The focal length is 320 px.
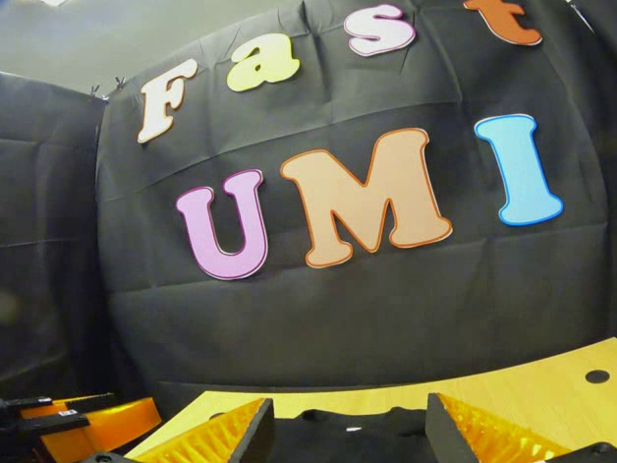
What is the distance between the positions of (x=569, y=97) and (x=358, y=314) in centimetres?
86.8

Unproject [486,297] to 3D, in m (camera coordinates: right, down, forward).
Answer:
(0.400, 0.154, 0.635)

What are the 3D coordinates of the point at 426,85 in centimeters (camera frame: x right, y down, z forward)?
(27.6, -42.9, 69.9)

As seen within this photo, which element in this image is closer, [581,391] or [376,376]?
[581,391]

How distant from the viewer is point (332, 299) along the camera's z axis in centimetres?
74.2

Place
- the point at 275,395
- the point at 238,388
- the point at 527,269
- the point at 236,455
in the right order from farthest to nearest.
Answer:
1. the point at 238,388
2. the point at 275,395
3. the point at 527,269
4. the point at 236,455

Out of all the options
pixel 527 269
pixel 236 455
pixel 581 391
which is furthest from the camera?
pixel 527 269

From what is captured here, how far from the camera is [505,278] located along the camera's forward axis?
624 mm

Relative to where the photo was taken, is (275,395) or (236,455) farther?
(275,395)

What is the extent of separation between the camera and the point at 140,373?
93.5cm

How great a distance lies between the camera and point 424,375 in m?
0.66

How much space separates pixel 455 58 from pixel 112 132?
115.6cm

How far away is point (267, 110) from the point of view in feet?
2.68

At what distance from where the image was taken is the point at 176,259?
88.7 cm

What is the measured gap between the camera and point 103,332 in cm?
91.3

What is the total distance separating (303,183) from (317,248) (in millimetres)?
180

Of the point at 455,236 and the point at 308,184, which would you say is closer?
the point at 455,236

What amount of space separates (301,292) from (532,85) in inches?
34.16

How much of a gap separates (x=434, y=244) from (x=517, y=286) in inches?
8.87

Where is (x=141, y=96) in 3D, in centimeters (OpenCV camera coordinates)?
(-61.1, -58.9, 98.3)

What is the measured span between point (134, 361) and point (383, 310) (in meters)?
0.89

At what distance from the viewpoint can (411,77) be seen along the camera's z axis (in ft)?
2.33

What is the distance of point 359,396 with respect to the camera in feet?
2.02
